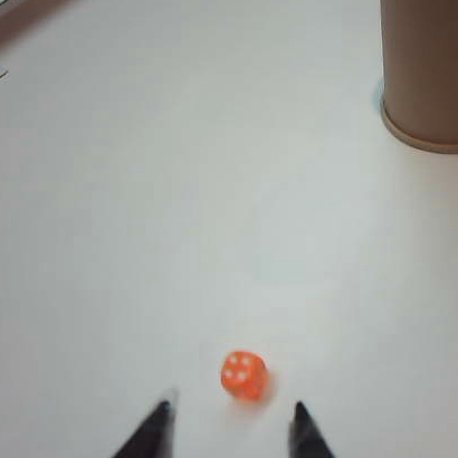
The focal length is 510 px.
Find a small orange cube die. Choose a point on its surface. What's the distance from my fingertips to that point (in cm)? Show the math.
Where the fingertips would meet: at (230, 422), depth ≈ 9.5 cm
Small orange cube die: at (244, 373), depth ≈ 16.2 cm
Forward = object depth - fingertip depth = 16.2 - 9.5 = 6.7 cm
Right of the fingertips ≈ -0.2 cm
Down from the fingertips ≈ 1.1 cm
Distance = √(forward² + right² + down²) = √(6.7² + (-0.2)² + 1.1²) = 6.8 cm
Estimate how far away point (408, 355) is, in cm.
16.2
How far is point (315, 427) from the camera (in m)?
0.156
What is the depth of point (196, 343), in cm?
18.8
